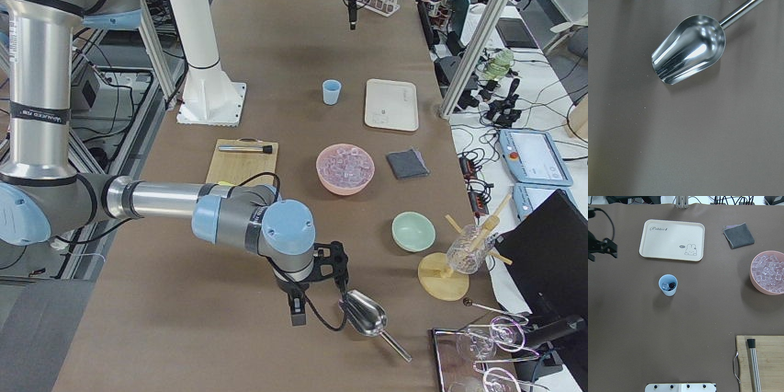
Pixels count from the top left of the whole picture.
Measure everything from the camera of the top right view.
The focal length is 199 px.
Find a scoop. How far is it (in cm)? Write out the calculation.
Position in the image: (689, 47)
Edges: (688, 16), (723, 51)
Apparent span = √((723 - 688)² + (51 - 16)²) = 49 px
True span ≈ 9.0 cm
Distance = focal length · true span / apparent span = 199 · 9.0 / 49 = 36.6 cm
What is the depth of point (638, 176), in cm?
38.8
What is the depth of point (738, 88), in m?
0.402
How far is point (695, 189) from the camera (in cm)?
39.1
